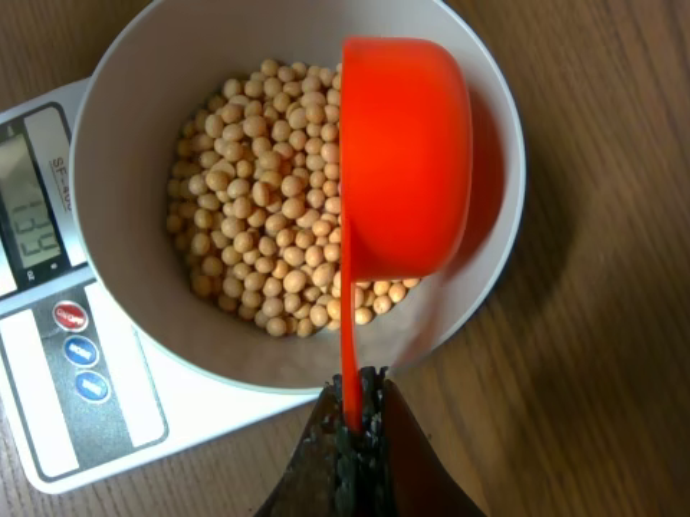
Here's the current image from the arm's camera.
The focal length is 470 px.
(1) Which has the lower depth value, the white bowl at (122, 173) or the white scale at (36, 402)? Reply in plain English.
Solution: The nearer to the camera, of the white bowl at (122, 173) and the white scale at (36, 402), is the white bowl.
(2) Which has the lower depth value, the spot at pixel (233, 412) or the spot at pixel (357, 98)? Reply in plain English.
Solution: The nearer to the camera, of the spot at pixel (233, 412) and the spot at pixel (357, 98), is the spot at pixel (357, 98).
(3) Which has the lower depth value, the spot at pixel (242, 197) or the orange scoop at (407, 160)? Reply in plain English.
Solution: The nearer to the camera, of the spot at pixel (242, 197) and the orange scoop at (407, 160), is the orange scoop at (407, 160).
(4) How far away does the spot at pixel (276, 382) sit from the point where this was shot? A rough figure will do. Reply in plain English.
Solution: The distance between the lens and the spot at pixel (276, 382) is 12 centimeters.
